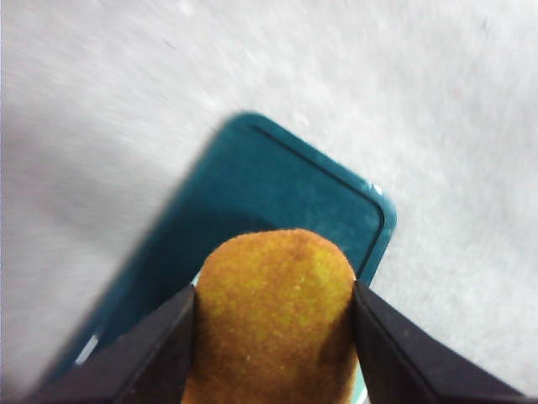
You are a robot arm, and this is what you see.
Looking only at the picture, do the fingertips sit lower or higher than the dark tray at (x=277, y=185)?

Lower.

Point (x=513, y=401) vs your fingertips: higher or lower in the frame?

Lower.

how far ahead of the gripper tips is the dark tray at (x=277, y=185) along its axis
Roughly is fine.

19 cm.

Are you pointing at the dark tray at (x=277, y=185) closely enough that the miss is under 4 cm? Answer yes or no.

Yes.

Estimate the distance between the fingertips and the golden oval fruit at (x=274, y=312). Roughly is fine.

2 cm.

